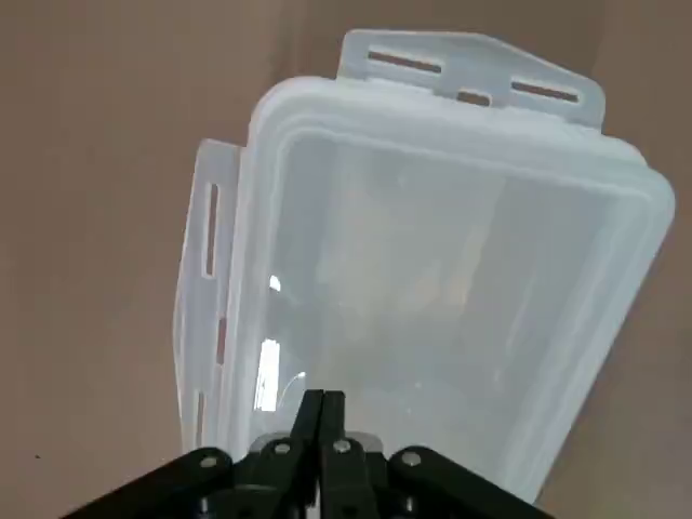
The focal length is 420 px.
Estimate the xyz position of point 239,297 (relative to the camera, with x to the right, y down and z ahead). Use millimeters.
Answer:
(-52, 18, 203)

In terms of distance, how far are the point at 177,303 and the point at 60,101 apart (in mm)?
142

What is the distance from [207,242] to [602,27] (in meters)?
0.275

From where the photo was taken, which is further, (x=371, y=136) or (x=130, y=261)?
(x=130, y=261)

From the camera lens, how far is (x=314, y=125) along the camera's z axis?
160mm

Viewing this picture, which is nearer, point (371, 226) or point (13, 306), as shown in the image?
point (371, 226)

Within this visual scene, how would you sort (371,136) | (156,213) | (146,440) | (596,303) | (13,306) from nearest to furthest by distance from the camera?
(371,136)
(596,303)
(156,213)
(13,306)
(146,440)

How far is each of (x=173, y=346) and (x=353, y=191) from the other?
17.8cm

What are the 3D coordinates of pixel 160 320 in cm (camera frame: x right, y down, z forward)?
(-13.4, 4.3, 29.9)

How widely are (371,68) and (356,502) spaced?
24.0cm

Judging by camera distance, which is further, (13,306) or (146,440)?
(146,440)

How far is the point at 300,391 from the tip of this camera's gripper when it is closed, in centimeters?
12.6

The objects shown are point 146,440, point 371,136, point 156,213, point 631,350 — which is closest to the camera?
point 371,136

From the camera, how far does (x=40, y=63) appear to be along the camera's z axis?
0.775 ft

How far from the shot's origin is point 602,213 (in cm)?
21.1

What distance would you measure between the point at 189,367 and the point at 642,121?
0.353 metres

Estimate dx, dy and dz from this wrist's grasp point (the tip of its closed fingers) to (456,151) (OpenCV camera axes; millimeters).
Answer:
(50, -96, 2)

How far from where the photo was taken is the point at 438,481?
0.092 m

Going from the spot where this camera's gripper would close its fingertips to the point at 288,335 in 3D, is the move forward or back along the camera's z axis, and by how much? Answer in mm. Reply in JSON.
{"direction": "forward", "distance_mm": 108}

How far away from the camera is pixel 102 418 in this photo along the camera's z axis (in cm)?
33.2

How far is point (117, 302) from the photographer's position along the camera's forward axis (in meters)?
0.293

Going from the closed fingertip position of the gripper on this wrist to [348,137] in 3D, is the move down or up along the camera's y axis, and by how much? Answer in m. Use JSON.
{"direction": "up", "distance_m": 0.102}

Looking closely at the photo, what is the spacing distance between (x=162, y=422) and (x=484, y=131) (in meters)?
0.321

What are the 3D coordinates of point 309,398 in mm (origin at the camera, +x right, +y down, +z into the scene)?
(-13, 46, 141)

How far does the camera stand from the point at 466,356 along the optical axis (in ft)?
0.921

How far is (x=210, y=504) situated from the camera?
0.081 m

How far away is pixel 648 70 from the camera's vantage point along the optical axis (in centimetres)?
24.2
